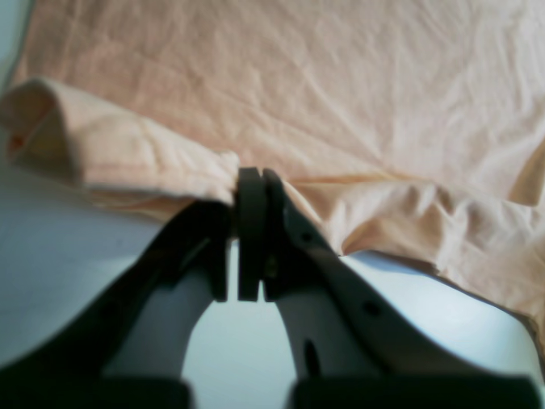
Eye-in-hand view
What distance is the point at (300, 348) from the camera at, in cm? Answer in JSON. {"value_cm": 8.9}
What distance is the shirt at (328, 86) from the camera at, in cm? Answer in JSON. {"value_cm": 22.5}
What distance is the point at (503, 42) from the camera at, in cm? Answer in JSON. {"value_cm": 31.6}
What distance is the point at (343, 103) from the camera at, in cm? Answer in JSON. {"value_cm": 23.1}
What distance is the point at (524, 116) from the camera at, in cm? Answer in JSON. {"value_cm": 32.2}
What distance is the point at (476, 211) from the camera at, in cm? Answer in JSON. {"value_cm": 26.3}
